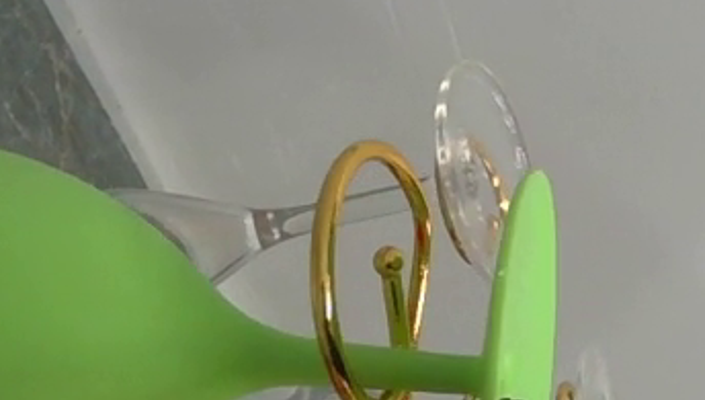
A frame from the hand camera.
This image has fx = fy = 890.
Distance of the surface at 60,204 from camera < 0.12 m?
no
Distance of the surface at 273,177 from camera < 1.2 m?
yes
Distance of the surface at 699,146 from camera < 0.8 m?
yes
